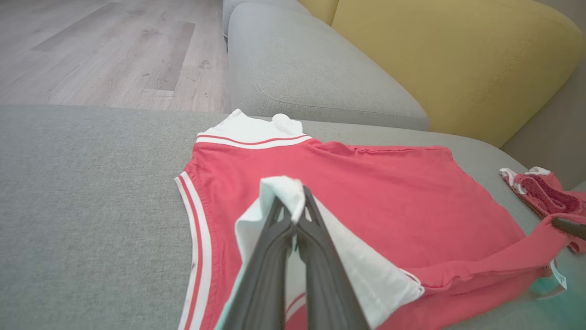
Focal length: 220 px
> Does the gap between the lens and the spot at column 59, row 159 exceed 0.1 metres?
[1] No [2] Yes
2
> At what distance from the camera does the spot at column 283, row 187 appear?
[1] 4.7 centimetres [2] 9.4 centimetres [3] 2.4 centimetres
2
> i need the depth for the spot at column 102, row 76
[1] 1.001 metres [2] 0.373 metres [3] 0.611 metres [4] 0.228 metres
1
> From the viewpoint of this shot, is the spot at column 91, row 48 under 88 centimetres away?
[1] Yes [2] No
2
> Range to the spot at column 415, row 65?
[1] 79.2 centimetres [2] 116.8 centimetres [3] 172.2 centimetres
1
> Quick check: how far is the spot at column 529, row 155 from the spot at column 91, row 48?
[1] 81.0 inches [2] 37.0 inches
1
